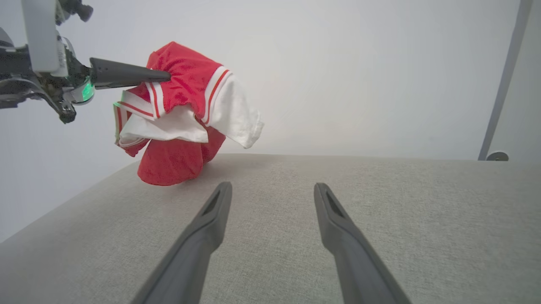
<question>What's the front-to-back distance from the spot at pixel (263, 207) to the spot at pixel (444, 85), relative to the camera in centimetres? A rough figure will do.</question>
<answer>15</answer>
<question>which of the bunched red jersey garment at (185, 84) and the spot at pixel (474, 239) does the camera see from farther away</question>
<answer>bunched red jersey garment at (185, 84)</answer>
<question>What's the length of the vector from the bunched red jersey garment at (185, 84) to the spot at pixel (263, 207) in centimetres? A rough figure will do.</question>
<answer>19</answer>
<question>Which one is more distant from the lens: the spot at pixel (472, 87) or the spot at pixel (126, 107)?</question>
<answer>spot at pixel (472, 87)</answer>
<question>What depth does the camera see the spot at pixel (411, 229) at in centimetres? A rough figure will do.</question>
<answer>21</answer>
